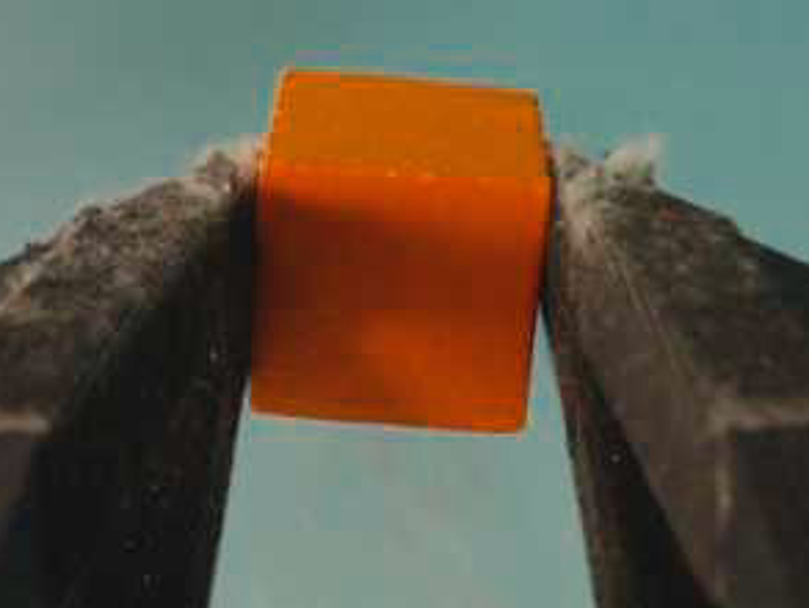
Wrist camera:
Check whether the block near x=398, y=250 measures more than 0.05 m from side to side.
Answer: No
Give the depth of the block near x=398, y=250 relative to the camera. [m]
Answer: The z-distance from the camera to the block near x=398, y=250 is 0.141 m.
